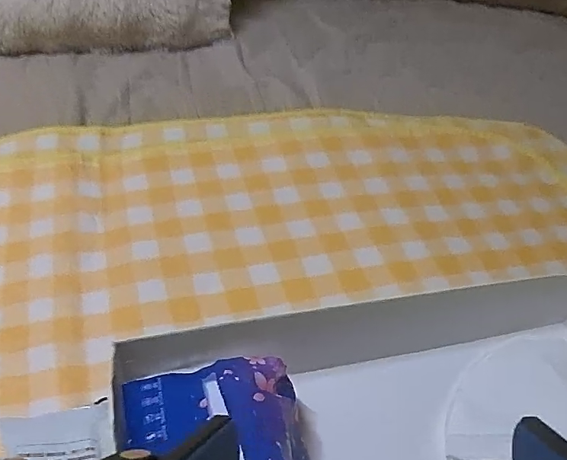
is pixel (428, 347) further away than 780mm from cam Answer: no
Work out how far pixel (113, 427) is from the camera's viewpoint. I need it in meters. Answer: 0.236m
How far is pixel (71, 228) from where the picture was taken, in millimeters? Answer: 405mm
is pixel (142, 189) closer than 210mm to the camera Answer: no
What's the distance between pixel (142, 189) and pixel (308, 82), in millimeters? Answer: 242mm
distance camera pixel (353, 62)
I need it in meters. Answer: 0.658m
